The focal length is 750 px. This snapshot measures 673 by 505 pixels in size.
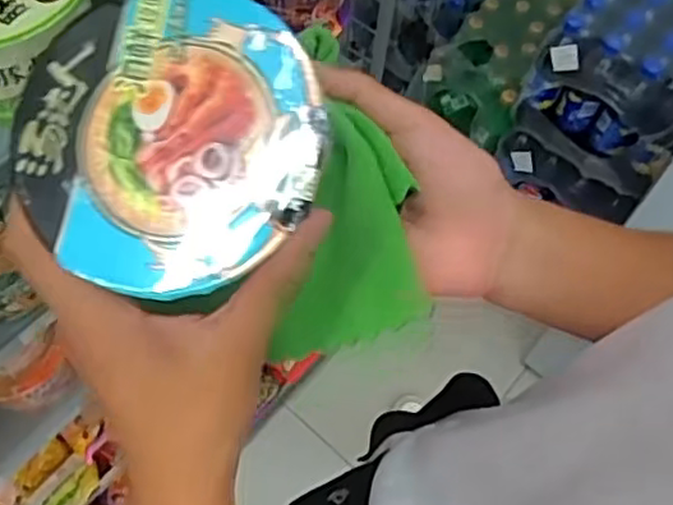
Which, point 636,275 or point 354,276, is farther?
point 636,275

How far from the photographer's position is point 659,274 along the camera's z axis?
0.416m

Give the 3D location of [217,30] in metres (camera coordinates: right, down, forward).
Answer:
(-0.041, -0.076, 0.251)

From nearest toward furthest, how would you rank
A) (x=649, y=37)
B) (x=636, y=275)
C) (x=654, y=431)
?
(x=654, y=431) < (x=636, y=275) < (x=649, y=37)

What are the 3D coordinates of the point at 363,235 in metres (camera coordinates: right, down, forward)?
(0.011, -0.008, 0.349)

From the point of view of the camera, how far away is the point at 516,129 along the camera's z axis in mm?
1445

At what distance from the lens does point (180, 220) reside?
241mm

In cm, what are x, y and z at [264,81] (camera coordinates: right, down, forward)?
(-2.4, -5.7, 24.5)

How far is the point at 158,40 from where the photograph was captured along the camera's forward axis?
9.90 inches

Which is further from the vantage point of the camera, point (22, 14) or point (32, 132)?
point (22, 14)

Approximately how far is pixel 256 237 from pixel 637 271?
252 millimetres

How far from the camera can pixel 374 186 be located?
0.349 meters

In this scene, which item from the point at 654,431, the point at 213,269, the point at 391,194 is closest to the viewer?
the point at 213,269

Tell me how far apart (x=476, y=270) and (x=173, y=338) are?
16.7cm

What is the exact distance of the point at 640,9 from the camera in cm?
123.0

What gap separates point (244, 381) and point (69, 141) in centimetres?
11.6

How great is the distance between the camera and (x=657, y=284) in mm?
415

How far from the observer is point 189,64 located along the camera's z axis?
25.0cm

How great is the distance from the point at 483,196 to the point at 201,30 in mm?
177

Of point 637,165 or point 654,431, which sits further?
point 637,165

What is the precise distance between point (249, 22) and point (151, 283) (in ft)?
0.307

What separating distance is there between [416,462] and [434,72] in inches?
46.22

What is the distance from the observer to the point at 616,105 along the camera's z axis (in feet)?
3.997
